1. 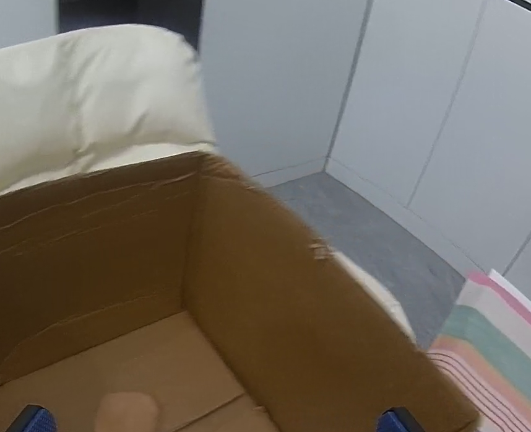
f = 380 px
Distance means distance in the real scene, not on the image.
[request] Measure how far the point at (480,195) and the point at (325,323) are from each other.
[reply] Approximately 4 feet.
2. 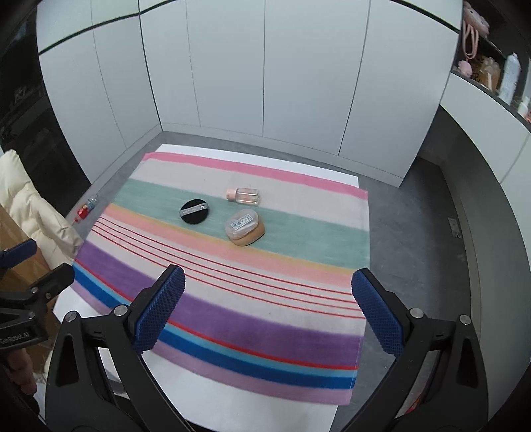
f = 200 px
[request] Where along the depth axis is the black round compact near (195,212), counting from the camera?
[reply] Approximately 1 foot.
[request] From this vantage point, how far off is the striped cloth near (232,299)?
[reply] Approximately 1 foot.
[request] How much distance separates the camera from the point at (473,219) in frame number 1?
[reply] Approximately 4 feet.
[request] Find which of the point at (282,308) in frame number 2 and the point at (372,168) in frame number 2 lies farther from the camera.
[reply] The point at (372,168) in frame number 2.
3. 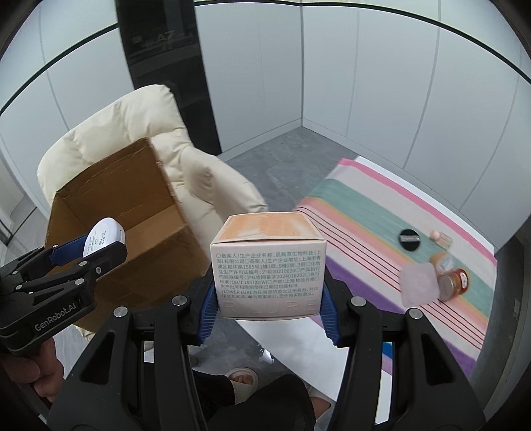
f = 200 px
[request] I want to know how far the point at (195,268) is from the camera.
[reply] Approximately 1 foot.
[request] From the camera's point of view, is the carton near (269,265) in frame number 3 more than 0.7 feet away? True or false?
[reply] False.
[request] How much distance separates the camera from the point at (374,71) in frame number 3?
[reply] Approximately 3 feet.
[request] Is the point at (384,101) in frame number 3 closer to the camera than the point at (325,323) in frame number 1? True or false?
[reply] False.
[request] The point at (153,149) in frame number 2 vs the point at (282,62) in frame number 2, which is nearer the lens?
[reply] The point at (282,62) in frame number 2.
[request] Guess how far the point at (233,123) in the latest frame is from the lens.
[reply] Approximately 4 feet.
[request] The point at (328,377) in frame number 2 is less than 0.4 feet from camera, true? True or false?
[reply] False.
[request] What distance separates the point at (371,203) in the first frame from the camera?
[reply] Approximately 5 feet.
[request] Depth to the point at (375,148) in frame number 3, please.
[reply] Approximately 4 feet.
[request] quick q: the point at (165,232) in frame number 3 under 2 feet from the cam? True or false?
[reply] True.
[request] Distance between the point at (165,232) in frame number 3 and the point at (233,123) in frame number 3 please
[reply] Approximately 3 feet.
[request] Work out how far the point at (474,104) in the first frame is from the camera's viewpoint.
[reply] Approximately 4 feet.
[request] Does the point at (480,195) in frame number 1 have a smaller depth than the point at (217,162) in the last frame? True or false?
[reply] False.
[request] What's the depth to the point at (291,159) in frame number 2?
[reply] Approximately 4 feet.
